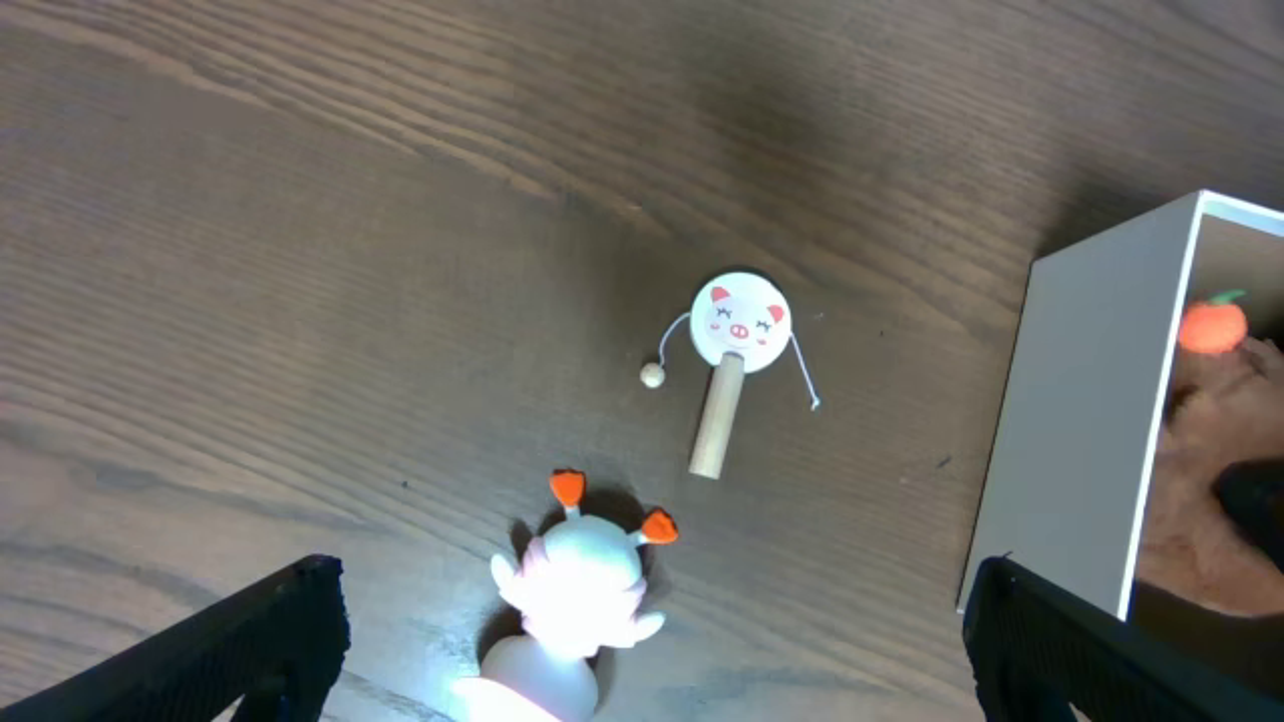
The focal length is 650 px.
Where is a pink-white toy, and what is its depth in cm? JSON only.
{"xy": [576, 582], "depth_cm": 26.8}
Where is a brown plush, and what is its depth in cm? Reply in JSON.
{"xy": [1224, 424], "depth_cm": 25.7}
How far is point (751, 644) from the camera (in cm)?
31.3
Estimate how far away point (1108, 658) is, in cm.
6.6
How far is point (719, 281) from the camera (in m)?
0.33
